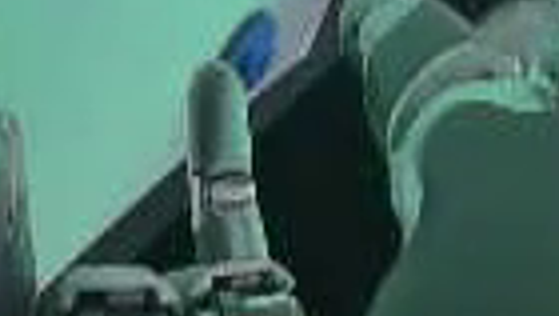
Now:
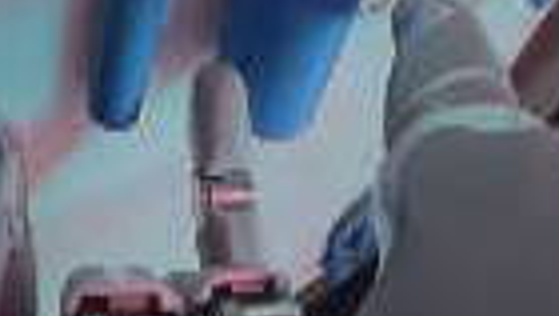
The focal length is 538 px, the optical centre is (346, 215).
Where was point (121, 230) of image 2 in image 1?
out of view
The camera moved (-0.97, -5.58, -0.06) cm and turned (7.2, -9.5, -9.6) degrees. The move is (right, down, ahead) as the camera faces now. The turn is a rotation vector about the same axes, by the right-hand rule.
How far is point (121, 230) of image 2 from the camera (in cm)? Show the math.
Match in image 1: out of view, so can't triangulate
Depth by eye ~ 18.1 cm
